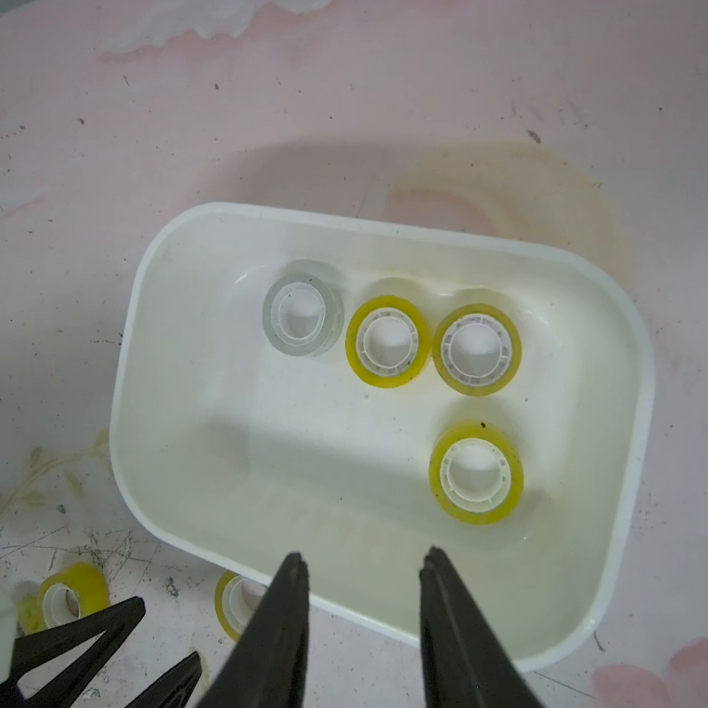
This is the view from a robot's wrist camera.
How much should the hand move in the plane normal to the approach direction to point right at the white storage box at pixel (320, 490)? Left by 26 millimeters, down by 101 millimeters
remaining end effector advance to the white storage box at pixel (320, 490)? 126 millimeters
